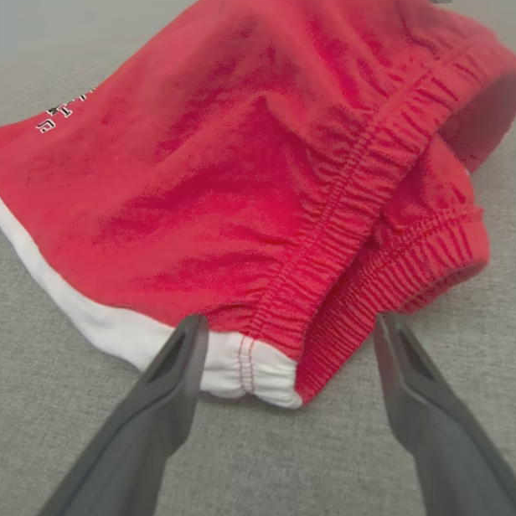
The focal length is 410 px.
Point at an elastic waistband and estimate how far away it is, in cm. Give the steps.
Location: (353, 206)
Edge pixels: (245, 333), (493, 36)
Apparent size = √((493 − 245)² + (333 − 36)²) = 387 px
Physical size ≈ 12.1 cm
Depth = focal length × physical size / apparent size = 410 × 12.1 / 387 = 12.8 cm
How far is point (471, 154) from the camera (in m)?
0.154
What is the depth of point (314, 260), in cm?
12.5
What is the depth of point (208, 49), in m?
0.140
